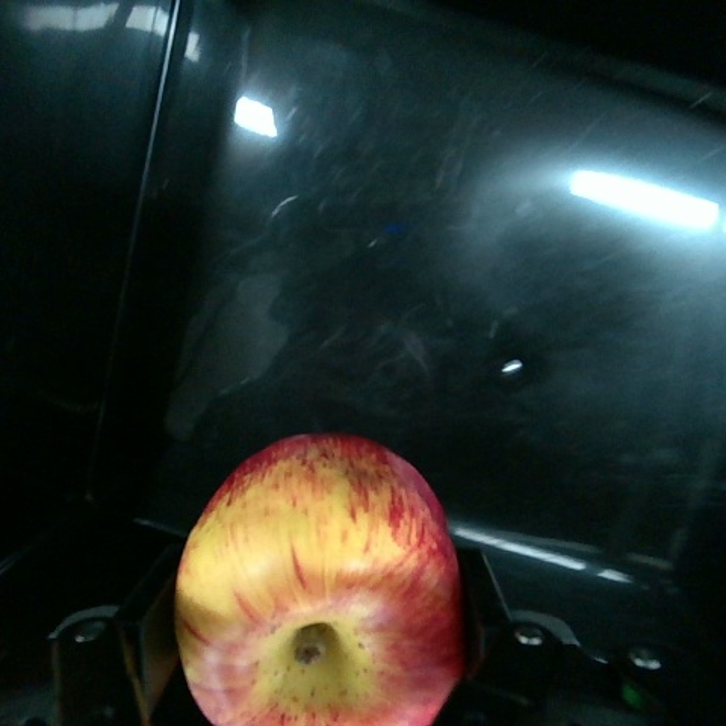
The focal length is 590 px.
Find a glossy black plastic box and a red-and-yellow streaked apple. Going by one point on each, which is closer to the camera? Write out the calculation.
Glossy black plastic box: at (660, 203), depth ≈ 20.1 cm
Red-and-yellow streaked apple: at (315, 592), depth ≈ 12.5 cm
Comparison: 12.5 < 20.1
Closer to the camera: red-and-yellow streaked apple
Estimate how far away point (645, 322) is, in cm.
21.2
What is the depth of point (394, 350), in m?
0.223
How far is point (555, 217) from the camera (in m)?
0.206
